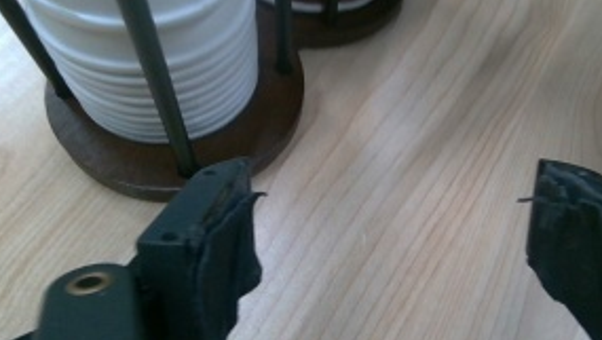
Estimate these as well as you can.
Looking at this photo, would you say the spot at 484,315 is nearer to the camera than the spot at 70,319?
no
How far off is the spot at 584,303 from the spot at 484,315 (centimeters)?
10.4
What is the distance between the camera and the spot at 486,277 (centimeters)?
17.9
